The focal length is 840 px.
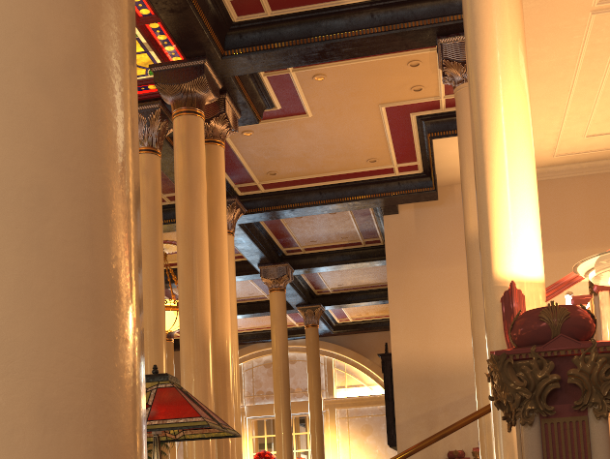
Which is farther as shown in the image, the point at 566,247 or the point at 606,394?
the point at 566,247

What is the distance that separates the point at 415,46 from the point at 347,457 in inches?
688

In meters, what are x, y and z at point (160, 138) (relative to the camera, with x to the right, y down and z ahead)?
(-1.83, -1.09, 11.02)

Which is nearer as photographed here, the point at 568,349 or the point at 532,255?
the point at 568,349

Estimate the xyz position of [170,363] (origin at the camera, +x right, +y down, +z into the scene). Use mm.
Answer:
(-3548, 3521, 22178)

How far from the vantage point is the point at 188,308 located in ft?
30.3

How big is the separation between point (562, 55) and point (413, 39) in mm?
2503

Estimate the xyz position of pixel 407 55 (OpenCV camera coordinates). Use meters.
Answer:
(1.21, -2.04, 10.78)

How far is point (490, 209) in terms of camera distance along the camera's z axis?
488cm

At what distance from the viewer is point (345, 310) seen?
24.0m

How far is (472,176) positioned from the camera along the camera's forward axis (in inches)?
370

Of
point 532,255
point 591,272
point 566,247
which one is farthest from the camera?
point 566,247

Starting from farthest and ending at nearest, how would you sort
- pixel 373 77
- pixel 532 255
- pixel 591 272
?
pixel 373 77
pixel 532 255
pixel 591 272

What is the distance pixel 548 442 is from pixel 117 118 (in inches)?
94.7

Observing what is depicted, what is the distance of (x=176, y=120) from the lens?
995 cm

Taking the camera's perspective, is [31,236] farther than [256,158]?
No

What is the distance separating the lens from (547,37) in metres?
10.8

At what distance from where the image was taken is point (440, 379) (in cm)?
1434

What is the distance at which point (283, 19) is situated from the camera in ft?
32.2

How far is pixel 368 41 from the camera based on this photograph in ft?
32.2

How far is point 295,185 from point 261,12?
5.12m

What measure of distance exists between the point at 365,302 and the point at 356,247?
4074 mm

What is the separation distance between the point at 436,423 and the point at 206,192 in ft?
21.7
